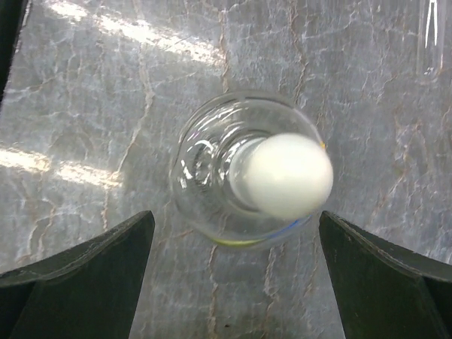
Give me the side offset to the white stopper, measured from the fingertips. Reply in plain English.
Probably 1.4 cm right.
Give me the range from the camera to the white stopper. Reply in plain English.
About 8.2 cm from the camera.
